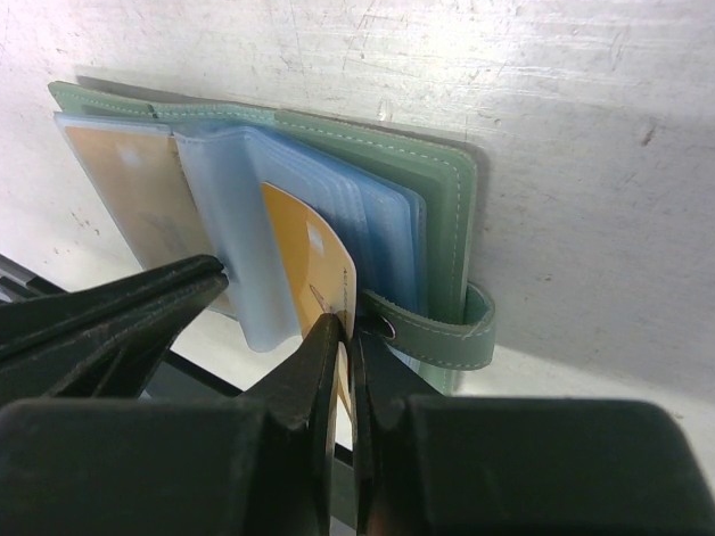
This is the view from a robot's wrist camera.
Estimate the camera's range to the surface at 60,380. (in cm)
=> About 12.3 centimeters from the camera.
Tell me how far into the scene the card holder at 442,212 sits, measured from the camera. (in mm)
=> 109 millimeters, roughly.
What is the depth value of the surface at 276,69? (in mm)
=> 114 millimeters.
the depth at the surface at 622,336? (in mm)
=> 111 millimeters or so.
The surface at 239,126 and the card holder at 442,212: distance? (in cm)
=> It comes to 6.4 centimeters.
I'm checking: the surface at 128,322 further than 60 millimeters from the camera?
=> Yes.
